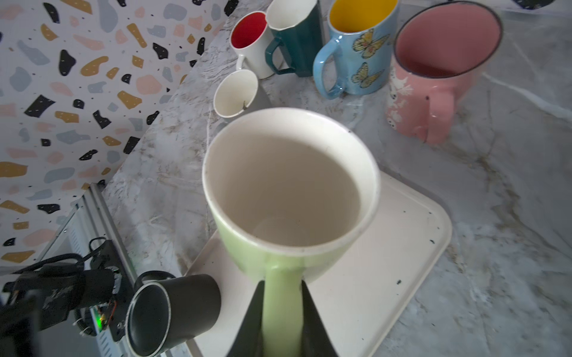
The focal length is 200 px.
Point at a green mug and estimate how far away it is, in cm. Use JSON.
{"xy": [293, 16], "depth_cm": 33.7}
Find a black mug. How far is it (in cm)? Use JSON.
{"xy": [173, 310], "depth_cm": 24.8}
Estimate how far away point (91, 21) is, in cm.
44.2
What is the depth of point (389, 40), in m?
0.256
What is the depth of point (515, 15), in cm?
30.1
